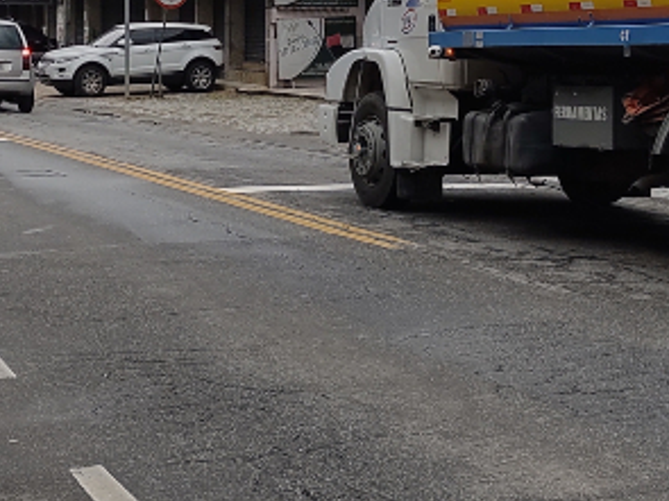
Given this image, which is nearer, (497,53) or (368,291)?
(368,291)

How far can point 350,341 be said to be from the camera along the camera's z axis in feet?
27.8

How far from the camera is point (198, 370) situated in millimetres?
7764

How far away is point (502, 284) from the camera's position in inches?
406

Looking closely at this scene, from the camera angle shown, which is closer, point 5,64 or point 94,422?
point 94,422

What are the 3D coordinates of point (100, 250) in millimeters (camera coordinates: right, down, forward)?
(-1642, -1, 11736)

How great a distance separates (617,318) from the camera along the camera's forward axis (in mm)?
9172

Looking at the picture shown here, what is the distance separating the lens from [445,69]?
13476 mm

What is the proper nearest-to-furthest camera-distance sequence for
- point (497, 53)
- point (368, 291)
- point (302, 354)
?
point (302, 354) < point (368, 291) < point (497, 53)

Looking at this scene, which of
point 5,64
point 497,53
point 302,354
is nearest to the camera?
point 302,354

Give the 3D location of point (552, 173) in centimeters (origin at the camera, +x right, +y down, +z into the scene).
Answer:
(164, -59, 1279)

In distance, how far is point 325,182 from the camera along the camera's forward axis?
1720 cm

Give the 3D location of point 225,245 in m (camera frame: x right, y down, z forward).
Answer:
(-0.78, -0.03, 11.96)

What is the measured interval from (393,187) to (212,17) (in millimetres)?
37455

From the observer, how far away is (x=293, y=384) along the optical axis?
294 inches

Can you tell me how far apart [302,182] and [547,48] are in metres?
5.89

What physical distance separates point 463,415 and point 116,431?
1408 millimetres

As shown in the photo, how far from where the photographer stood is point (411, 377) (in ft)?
25.0

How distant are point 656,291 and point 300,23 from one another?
32.8 metres

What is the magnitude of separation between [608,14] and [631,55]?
12.5 inches

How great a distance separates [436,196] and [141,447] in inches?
324

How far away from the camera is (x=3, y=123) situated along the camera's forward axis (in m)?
27.1

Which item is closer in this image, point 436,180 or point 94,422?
point 94,422
